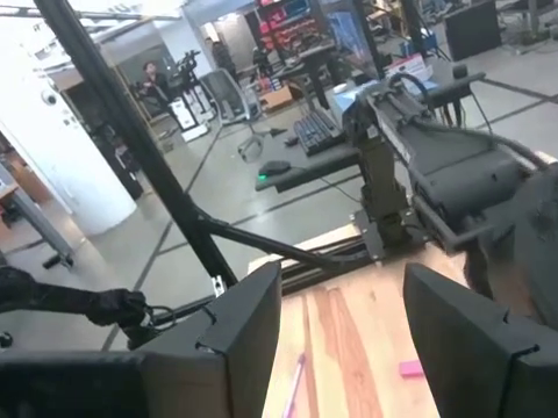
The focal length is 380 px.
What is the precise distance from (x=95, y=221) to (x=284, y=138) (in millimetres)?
3504

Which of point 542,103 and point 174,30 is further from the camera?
point 174,30

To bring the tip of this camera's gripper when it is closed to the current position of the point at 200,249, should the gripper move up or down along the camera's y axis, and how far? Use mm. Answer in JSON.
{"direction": "down", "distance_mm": 60}

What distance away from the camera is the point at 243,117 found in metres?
4.87

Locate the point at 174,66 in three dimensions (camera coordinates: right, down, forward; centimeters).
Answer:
(-140.1, -193.3, 524.7)

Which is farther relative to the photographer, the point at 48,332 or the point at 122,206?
the point at 122,206

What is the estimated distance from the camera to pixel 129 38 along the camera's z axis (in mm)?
5158

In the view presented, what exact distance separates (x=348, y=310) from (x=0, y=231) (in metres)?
5.28

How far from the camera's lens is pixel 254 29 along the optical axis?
4819 millimetres

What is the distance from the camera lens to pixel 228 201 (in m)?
3.90

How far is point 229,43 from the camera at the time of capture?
4.90 meters

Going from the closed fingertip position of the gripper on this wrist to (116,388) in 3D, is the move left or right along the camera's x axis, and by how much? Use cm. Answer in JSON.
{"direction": "left", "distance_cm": 3.5}

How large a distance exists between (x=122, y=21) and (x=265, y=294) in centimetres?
592.5

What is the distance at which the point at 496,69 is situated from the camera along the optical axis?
3938 mm

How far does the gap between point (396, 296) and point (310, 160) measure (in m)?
0.67

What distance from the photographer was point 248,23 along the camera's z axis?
189.22 inches

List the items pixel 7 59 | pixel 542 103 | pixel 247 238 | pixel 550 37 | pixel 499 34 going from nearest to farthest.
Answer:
1. pixel 247 238
2. pixel 542 103
3. pixel 7 59
4. pixel 550 37
5. pixel 499 34

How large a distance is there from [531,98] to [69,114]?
173.36 inches

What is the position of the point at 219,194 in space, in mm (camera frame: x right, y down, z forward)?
(-641, -156, 4178)

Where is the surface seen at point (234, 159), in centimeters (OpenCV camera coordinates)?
(-57.1, -64.2, 499.3)

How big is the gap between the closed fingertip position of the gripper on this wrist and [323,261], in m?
0.69

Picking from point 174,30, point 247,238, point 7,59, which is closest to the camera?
point 247,238

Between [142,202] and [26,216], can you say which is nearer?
[26,216]

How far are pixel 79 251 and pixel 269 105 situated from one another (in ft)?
9.34

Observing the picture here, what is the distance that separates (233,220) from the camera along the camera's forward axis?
3464mm

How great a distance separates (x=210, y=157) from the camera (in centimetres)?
522.0

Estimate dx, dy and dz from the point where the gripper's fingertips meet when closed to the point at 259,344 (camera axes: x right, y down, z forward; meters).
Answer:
(-0.023, 0.009, -0.029)
